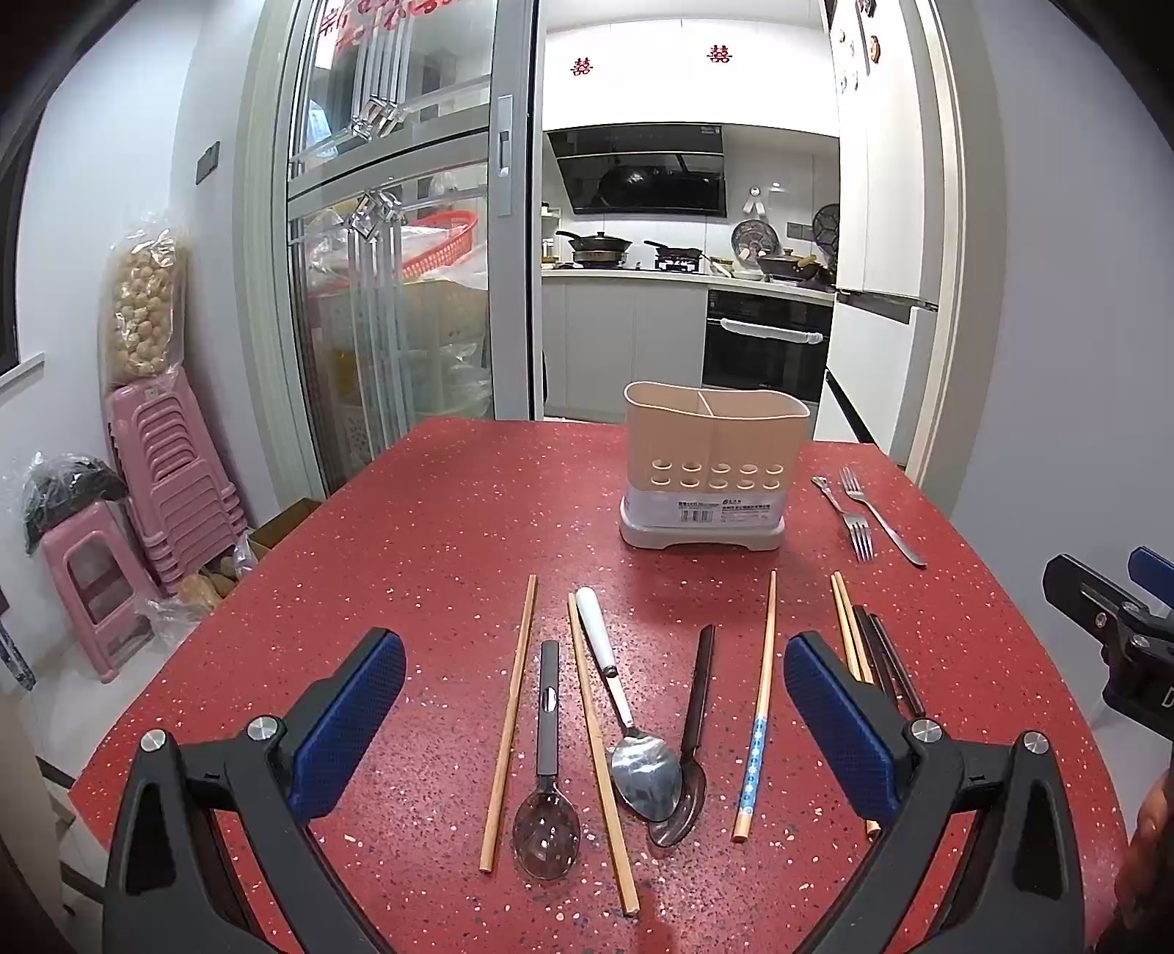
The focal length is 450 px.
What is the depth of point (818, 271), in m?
1.722
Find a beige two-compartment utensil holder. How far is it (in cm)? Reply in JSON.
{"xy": [714, 466], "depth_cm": 36.3}
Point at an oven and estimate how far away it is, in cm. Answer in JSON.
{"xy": [767, 344], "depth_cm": 184.3}
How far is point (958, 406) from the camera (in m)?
0.444
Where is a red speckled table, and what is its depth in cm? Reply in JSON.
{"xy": [439, 543], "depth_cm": 41.1}
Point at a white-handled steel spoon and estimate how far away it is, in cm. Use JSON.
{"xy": [624, 696], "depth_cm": 26.0}
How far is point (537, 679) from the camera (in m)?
0.277
